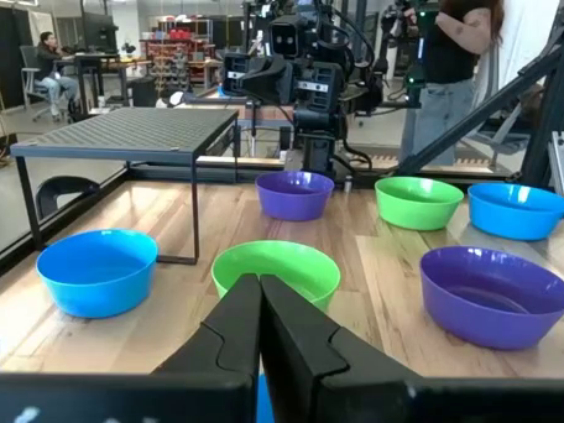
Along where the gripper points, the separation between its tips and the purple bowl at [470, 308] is 18.8 cm.
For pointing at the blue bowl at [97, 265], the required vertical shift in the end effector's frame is down.
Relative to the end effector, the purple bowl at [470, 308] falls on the right.
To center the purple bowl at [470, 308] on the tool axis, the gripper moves 18.8 cm right and 11.9 cm down.
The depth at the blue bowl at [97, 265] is 45.4 cm.
